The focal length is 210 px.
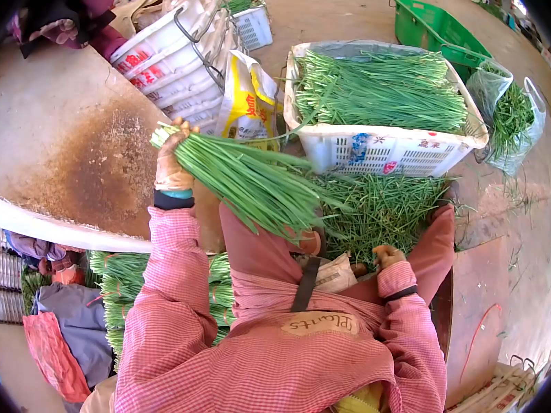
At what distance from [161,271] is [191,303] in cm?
7.0

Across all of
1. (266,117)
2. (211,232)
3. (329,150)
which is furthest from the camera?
(266,117)

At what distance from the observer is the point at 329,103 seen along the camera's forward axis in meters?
0.541

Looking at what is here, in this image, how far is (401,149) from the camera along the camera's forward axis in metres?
0.551

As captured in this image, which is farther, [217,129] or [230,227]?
[217,129]

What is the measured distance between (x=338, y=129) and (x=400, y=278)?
15.03 inches

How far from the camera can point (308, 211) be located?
0.403m

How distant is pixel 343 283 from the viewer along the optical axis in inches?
19.13

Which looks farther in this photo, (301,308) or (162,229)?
(301,308)

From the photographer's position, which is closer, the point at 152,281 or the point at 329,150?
the point at 152,281

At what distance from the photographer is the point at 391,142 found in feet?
1.717

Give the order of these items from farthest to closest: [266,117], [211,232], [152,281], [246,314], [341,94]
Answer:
[266,117], [211,232], [341,94], [246,314], [152,281]

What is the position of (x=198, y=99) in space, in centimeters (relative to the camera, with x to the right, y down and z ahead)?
(-24.0, -33.5, 56.7)

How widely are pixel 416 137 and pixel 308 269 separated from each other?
45.7cm

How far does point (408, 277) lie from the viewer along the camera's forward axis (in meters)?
0.353

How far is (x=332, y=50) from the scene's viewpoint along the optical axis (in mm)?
640

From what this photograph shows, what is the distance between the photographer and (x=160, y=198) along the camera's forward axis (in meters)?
0.297

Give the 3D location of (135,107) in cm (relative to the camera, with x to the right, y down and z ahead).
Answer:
(-35.8, -25.7, 41.1)

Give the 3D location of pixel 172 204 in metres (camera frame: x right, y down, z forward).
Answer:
(-0.163, -0.004, 0.308)

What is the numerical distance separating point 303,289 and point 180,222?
0.284m

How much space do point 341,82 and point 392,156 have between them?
0.294 metres

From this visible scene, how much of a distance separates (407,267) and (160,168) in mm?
498

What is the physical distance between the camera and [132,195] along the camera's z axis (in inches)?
15.44
